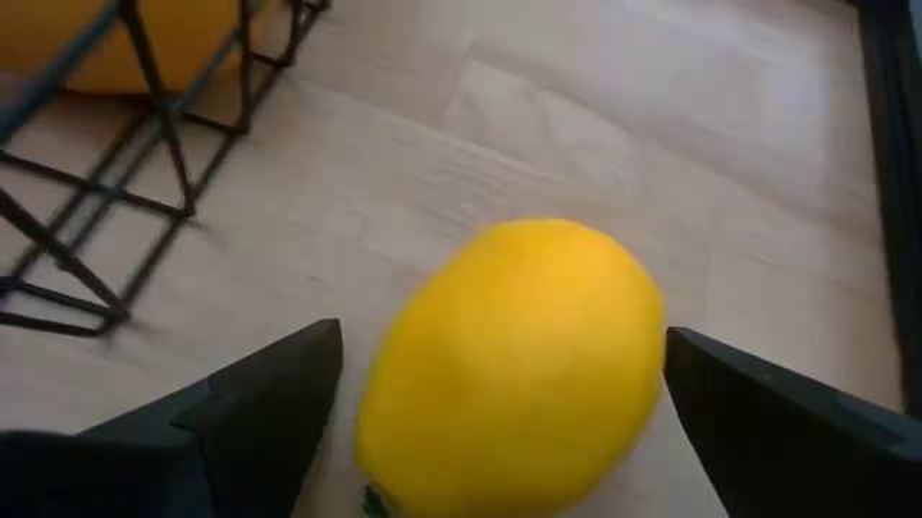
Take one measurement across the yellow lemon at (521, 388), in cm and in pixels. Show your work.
Physical size ≈ 4.4 cm
Edge pixels: (421, 288), (605, 472)
Size in the image = √((605 - 421)² + (472 - 288)²) = 260 px
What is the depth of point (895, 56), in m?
0.184
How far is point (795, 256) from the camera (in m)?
0.149
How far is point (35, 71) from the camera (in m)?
0.111
